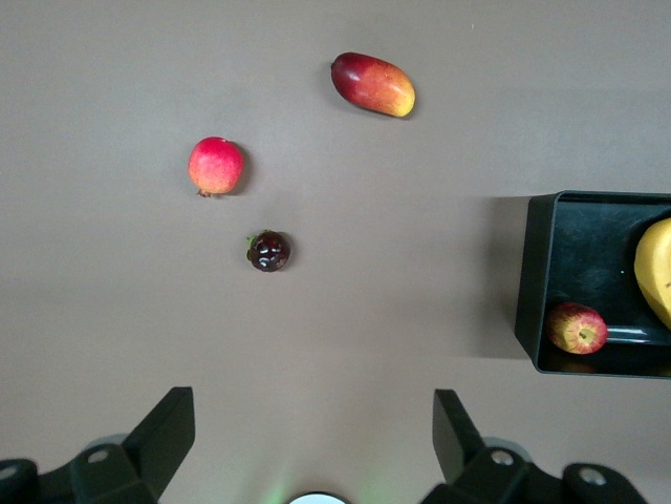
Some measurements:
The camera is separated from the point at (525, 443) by 67.2 cm.
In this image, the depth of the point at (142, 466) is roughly 11.3 cm.
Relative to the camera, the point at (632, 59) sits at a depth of 56.1 cm.
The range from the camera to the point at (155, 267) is 65.3 cm.
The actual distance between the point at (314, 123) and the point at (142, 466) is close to 54.9 cm.
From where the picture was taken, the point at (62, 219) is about 64.8 cm away.
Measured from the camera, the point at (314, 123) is 59.9 cm away.
